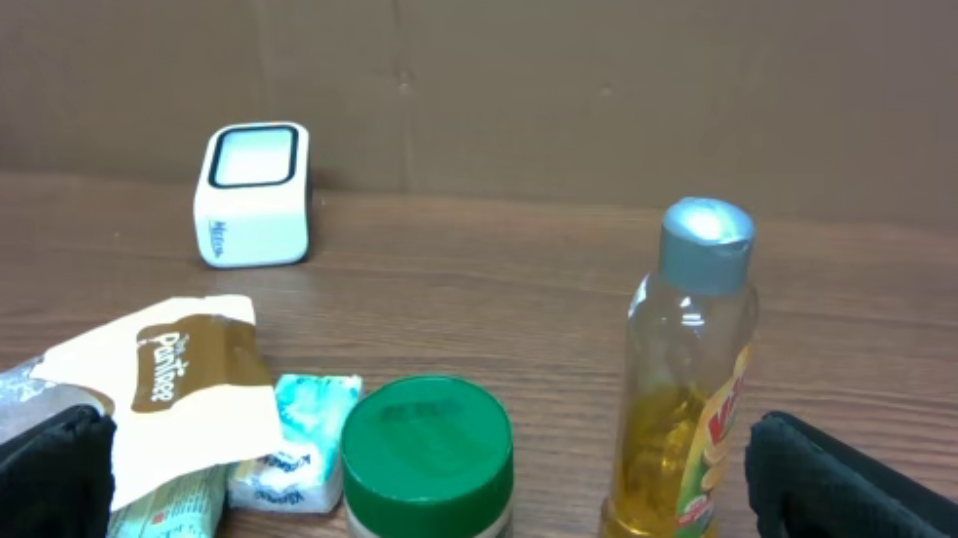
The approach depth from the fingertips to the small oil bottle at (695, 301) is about 12 centimetres.
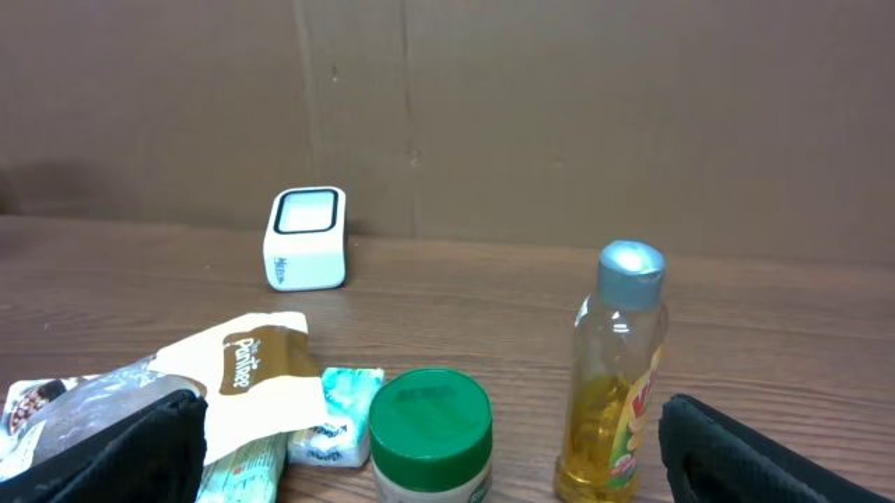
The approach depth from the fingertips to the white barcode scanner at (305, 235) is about 40 centimetres.
